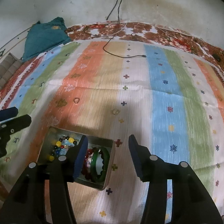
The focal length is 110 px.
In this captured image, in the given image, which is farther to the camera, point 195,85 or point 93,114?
point 195,85

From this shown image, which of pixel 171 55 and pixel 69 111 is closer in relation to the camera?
pixel 69 111

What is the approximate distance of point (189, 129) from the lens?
0.791 ft

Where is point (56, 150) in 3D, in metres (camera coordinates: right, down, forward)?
(-0.130, 0.092, 0.215)

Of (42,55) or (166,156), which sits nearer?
(166,156)

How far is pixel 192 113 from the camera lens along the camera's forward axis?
0.267m

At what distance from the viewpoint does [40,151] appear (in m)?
0.164

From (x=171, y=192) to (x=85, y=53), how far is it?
62.1 cm

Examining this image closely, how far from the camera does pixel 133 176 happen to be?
0.627 feet

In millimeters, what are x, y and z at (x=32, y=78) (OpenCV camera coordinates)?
(-400, -169, 403)

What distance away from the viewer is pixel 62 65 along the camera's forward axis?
42.1 centimetres

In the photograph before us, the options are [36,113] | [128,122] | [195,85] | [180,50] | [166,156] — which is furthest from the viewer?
[180,50]

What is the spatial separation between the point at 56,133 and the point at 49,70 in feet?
1.167

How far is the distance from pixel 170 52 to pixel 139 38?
22.8cm

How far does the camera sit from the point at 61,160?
0.070 meters

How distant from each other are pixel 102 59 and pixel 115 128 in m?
0.323

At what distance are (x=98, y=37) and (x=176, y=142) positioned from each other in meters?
0.729

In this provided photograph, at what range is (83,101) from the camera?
0.307 metres

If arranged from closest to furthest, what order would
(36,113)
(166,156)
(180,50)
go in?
(166,156) < (36,113) < (180,50)

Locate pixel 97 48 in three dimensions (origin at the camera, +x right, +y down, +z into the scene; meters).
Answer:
(-0.075, -0.335, 0.484)

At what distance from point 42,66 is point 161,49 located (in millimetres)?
681

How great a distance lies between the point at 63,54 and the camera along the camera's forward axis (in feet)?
1.594

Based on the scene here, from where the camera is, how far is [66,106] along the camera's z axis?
0.297 meters
